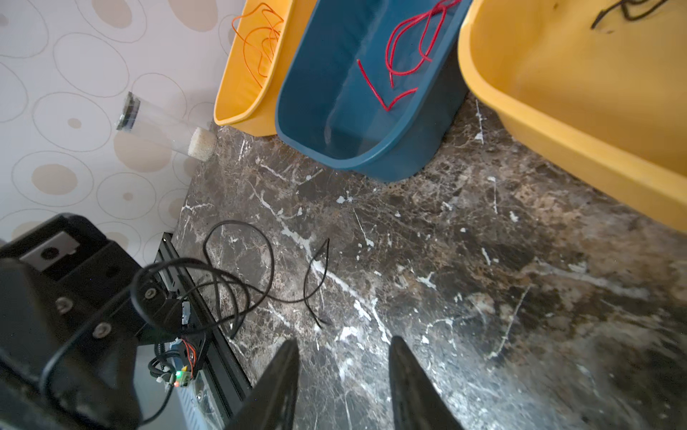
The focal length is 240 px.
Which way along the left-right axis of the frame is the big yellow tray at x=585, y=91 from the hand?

right

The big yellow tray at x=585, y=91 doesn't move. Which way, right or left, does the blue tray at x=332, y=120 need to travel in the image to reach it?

right

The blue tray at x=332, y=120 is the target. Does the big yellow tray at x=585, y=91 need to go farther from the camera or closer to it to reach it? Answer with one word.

farther

